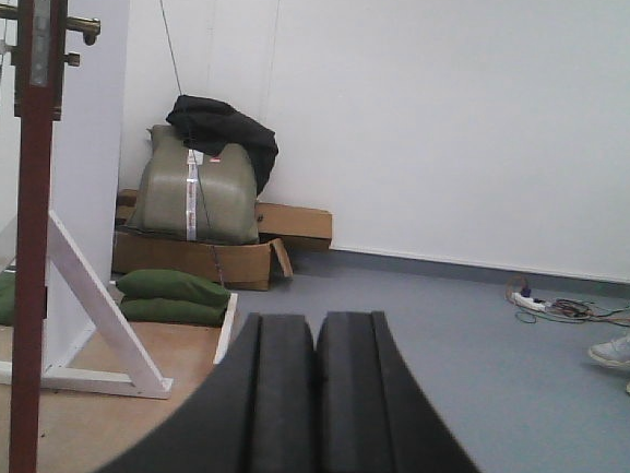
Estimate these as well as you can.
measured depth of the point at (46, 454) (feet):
4.6
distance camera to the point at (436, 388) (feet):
6.9
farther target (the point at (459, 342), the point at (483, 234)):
point at (483, 234)
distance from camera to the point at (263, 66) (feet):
10.1
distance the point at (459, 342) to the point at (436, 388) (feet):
1.6
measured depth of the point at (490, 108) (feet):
10.5
